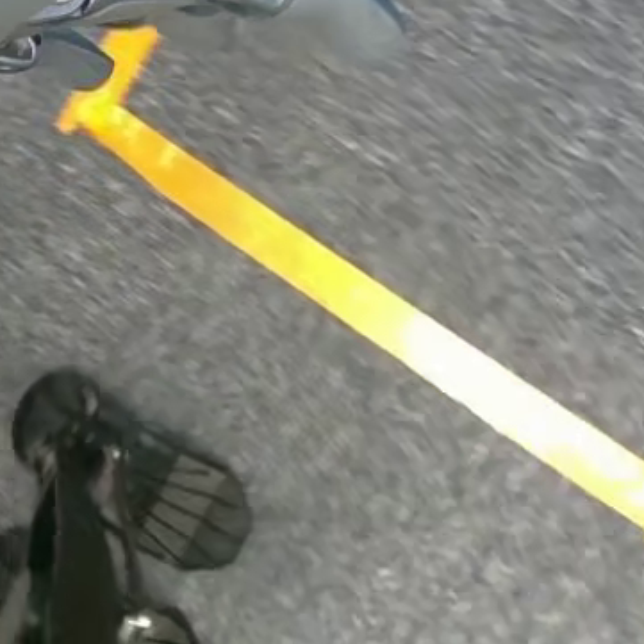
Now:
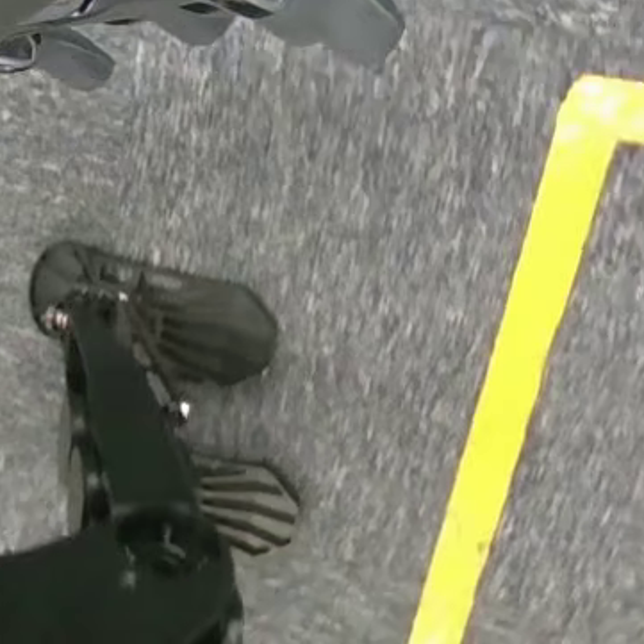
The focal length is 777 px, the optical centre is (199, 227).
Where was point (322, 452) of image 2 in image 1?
out of view
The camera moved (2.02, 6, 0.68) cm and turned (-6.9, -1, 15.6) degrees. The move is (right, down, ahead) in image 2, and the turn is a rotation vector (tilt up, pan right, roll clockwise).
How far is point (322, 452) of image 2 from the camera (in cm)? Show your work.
Match in image 1: out of view, so can't triangulate
Depth by eye: about 64.7 cm
